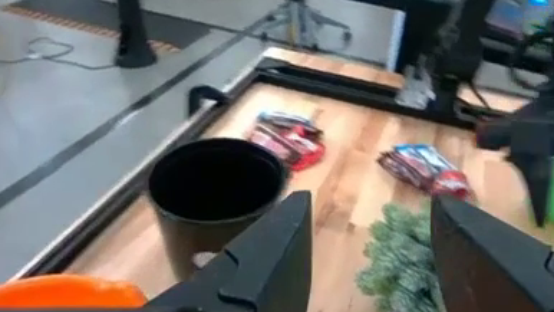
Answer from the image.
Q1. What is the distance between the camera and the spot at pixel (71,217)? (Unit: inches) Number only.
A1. 71.3

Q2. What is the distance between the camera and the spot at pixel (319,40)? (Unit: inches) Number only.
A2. 125.2

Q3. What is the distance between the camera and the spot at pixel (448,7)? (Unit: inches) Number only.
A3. 41.3

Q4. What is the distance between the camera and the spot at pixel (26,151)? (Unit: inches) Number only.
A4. 84.4

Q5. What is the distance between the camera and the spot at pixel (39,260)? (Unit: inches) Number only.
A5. 21.0

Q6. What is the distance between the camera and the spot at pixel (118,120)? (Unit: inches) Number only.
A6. 93.8

